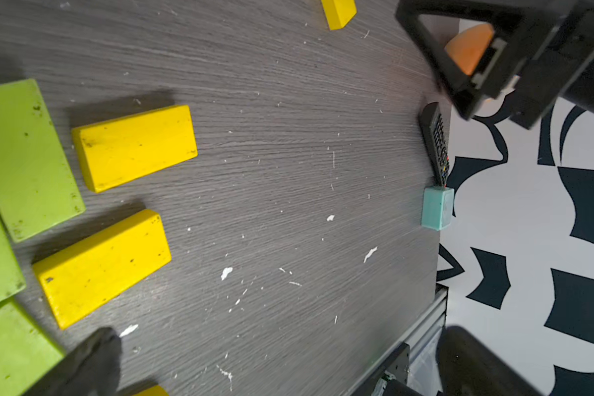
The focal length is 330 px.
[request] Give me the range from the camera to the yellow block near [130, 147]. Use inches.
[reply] 6.8 in.
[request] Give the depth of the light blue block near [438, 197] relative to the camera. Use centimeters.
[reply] 52.9 cm.
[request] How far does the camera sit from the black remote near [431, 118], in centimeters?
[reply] 48.2 cm.
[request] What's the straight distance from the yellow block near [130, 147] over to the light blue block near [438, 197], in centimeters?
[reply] 49.4 cm.
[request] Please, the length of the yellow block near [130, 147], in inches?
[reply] 2.4 in.
